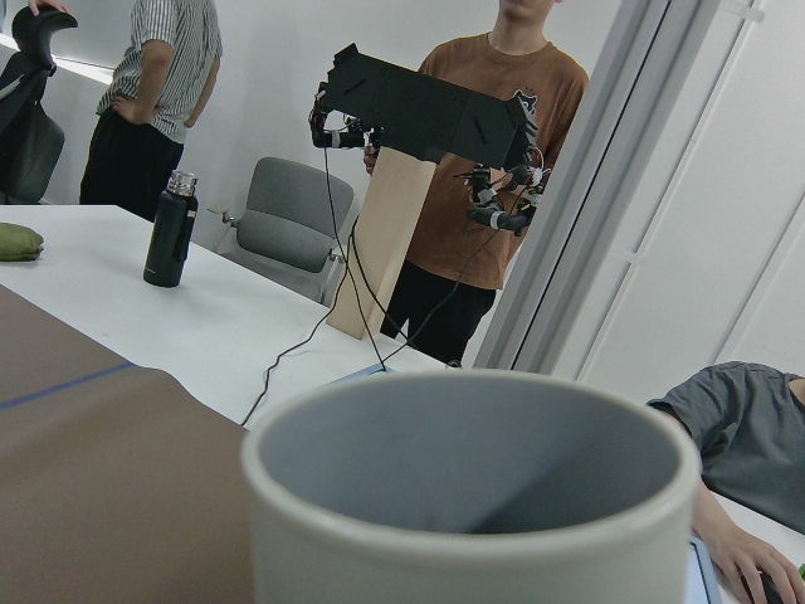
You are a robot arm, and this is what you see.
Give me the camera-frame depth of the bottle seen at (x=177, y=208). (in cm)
Depth: 110.2 cm.
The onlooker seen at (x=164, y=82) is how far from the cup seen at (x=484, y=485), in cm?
Looks like 209.3 cm.
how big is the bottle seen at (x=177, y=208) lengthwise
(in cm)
22.8 cm or so.
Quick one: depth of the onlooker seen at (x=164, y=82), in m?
Around 1.922 m.
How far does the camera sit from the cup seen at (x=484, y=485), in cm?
About 15.4 cm from the camera.
